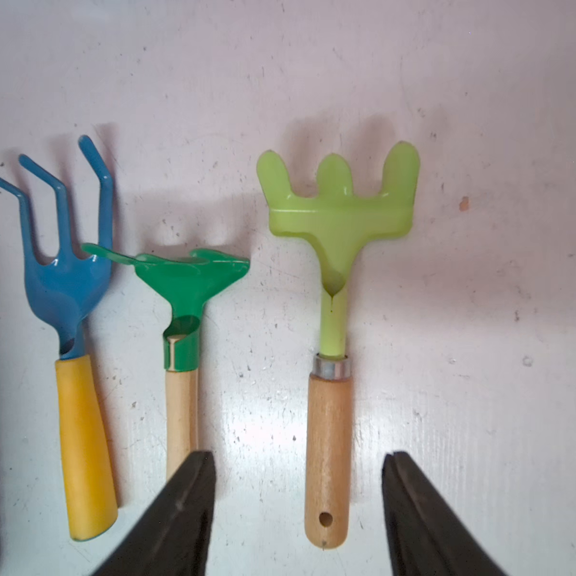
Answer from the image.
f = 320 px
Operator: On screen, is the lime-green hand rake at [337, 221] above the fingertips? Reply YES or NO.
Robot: YES
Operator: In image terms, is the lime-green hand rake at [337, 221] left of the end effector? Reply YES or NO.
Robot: NO
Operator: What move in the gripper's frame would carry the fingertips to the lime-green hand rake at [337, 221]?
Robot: right by 1.5 centimetres, up by 4.3 centimetres, forward by 9.6 centimetres
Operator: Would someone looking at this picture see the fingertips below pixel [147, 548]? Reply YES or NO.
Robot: NO
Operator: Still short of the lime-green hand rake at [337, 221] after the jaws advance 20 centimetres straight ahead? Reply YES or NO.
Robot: NO
